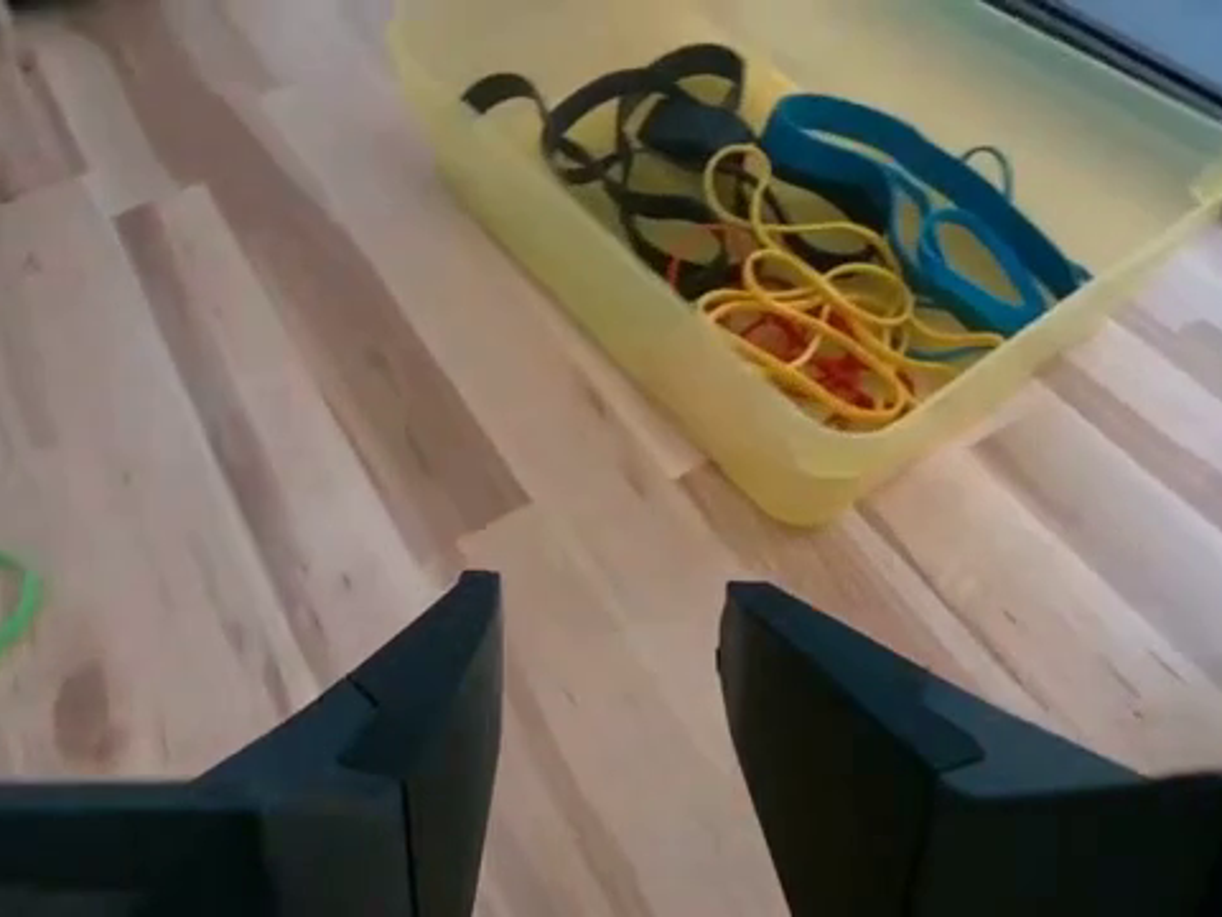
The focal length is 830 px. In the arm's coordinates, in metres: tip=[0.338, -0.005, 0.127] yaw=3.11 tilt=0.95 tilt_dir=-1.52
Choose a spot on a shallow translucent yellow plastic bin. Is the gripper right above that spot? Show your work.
Shallow translucent yellow plastic bin: at (1129, 166)
Spot straight below the gripper: (642, 816)
Offset right in the image ≈ 0.181 m
Offset up in the image ≈ 0.200 m
Image right, in the arm's axes = (cos(yaw), sin(yaw)) = (cos(3.11), sin(3.11)) = (-1.000, 0.032)
Image up, in the arm's axes = (-sin(yaw), cos(yaw)) = (-0.032, -1.000)
Move = offset right × image right + offset up × image up = 0.181 × (-1.000, 0.032) + 0.200 × (-0.032, -1.000) = (-0.187, -0.194) m
Goal = tip + move = (0.338, -0.005) + (-0.187, -0.194) = (0.151, -0.199) m
Distance to move = √((-0.187)² + (-0.194)²) = 0.269 m
Lined up (within 0.02 m)? 0.269 ≥ 0.02, so no
